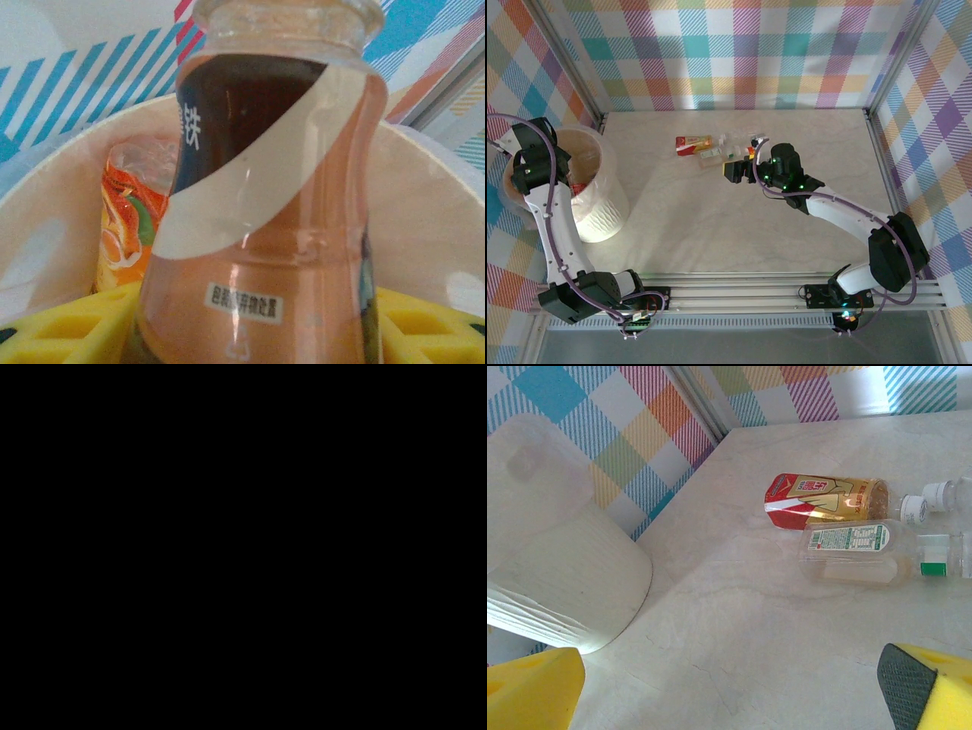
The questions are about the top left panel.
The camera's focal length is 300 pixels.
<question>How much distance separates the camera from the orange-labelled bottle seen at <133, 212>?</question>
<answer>Roughly 153 millimeters from the viewpoint.</answer>
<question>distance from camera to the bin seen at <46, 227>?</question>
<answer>Estimated at 142 millimeters.</answer>
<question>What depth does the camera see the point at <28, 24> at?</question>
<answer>Approximately 105 millimeters.</answer>
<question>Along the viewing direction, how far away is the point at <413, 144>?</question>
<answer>Its depth is about 167 millimeters.</answer>
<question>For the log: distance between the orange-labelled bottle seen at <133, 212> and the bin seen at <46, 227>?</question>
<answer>My estimate is 41 millimeters.</answer>
